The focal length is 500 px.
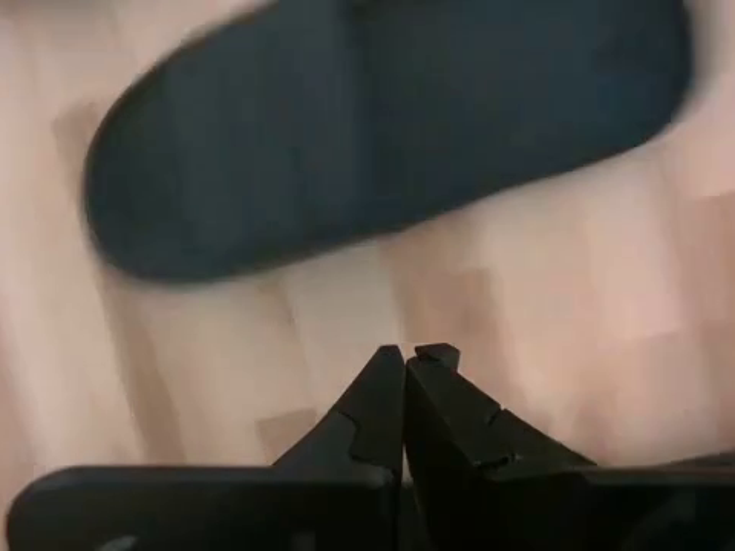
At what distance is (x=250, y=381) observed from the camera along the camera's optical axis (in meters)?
0.22

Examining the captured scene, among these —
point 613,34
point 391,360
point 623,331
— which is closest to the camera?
point 391,360

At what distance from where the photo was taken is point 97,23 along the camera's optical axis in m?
0.21

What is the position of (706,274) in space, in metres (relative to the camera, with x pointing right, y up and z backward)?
(0.137, 0.000, -0.204)

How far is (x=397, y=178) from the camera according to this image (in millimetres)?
196

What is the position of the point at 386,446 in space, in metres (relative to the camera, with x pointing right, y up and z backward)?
(0.002, -0.022, -0.063)

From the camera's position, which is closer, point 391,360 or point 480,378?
point 391,360

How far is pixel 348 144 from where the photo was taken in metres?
0.20

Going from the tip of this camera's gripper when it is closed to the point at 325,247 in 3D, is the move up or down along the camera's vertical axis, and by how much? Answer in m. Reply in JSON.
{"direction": "up", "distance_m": 0.031}

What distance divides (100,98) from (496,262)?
0.607ft

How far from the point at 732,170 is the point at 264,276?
0.19m

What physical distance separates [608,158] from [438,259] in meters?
0.08

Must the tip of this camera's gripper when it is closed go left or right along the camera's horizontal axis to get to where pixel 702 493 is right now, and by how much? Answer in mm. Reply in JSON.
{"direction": "right", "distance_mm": 17}

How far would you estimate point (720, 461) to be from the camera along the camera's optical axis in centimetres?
20.6

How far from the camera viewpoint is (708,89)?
196 mm

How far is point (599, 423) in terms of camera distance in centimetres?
21.3

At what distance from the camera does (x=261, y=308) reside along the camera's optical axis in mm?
217

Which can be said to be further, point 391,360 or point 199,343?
point 199,343

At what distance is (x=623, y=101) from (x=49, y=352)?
26.9 cm

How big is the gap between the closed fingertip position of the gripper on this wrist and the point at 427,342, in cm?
10.7

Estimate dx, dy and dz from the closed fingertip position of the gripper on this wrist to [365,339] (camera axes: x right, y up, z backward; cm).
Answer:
(-0.8, -0.8, -10.6)

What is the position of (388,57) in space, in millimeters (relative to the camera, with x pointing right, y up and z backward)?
(8, 84, -192)

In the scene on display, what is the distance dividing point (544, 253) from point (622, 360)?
0.06 m

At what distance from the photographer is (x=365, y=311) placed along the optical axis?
0.21 metres

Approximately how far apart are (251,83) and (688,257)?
189 millimetres

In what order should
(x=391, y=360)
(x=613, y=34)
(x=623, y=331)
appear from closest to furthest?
(x=391, y=360) < (x=613, y=34) < (x=623, y=331)
